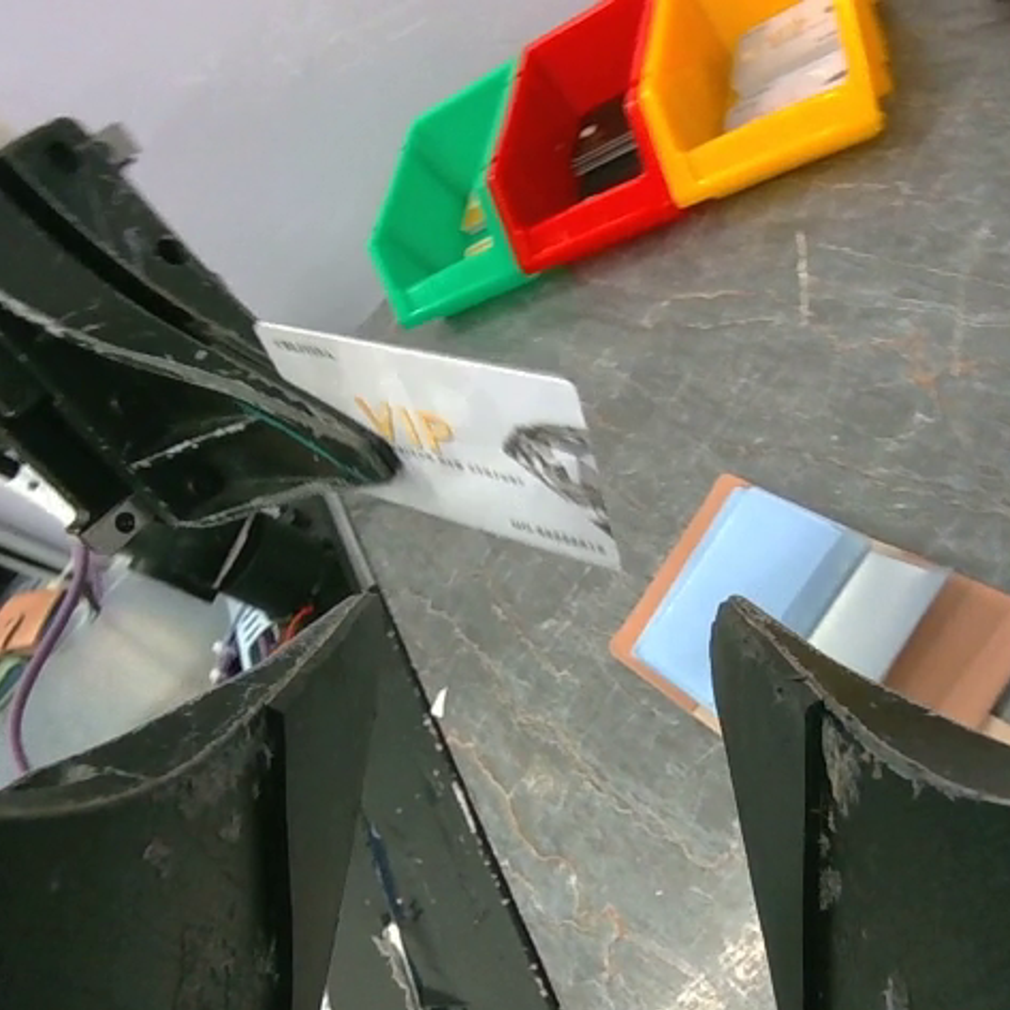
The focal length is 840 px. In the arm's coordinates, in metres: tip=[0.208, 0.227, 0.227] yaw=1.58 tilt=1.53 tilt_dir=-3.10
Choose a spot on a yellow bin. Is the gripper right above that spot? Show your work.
Yellow bin: pixel (709, 161)
Spot straight below the gripper: (900, 860)
Error right in the picture ≈ 0.002 m
Error up in the picture ≈ 0.368 m
Picture right, in the arm's axes = (cos(yaw), sin(yaw)) = (cos(1.58), sin(1.58)) = (-0.009, 1.000)
Picture up, in the arm's axes = (-sin(yaw), cos(yaw)) = (-1.000, -0.009)
Move = error right × picture right + error up × picture up = 0.002 × (-0.009, 1.000) + 0.368 × (-1.000, -0.009) = (-0.368, -0.001) m
Target = tip + move = (0.208, 0.227) + (-0.368, -0.001) = (-0.160, 0.226) m
Distance to move = √((-0.368)² + (-0.001)²) = 0.368 m
Lined up (within 0.02 m)? 0.368 ≥ 0.02, so no
